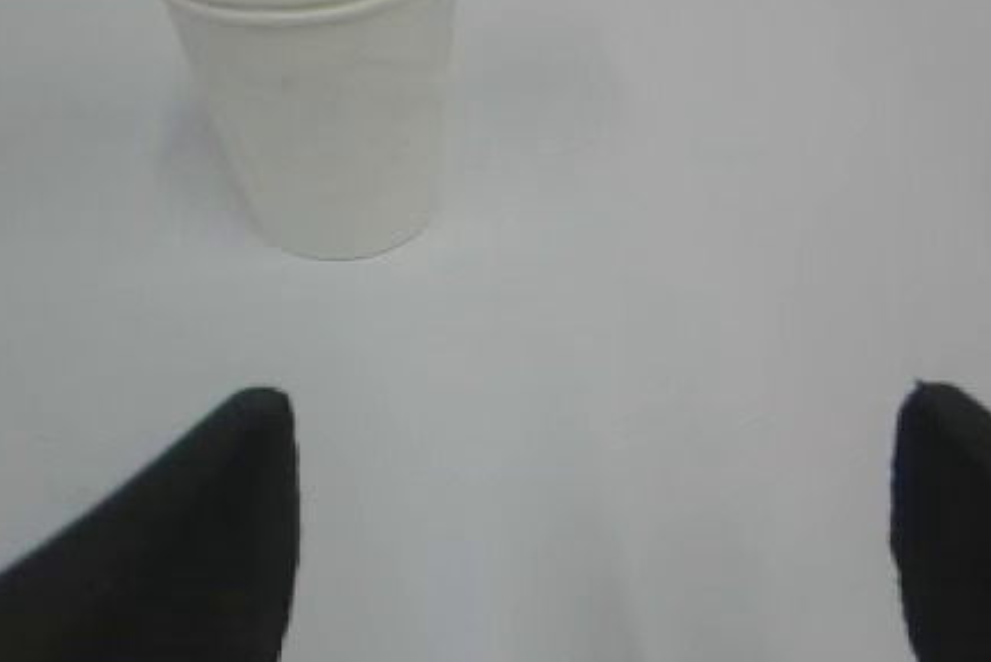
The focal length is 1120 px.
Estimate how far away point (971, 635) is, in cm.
10.0
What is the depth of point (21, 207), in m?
0.308
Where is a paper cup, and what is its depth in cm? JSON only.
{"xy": [312, 49], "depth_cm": 24.6}
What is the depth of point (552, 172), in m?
0.325
